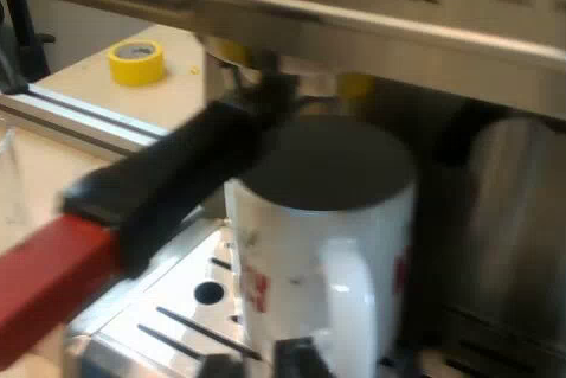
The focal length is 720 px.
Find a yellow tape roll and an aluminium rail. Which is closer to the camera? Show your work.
Yellow tape roll: at (136, 61), depth ≈ 71.8 cm
Aluminium rail: at (32, 102), depth ≈ 65.0 cm
Compare the depths: 65.0 < 71.8
Closer: aluminium rail
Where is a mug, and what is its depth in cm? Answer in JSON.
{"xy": [322, 238], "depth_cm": 28.7}
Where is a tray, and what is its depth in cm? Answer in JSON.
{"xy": [168, 351], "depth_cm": 35.7}
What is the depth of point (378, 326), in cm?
33.0
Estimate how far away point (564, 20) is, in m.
0.166
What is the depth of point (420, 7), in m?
0.183
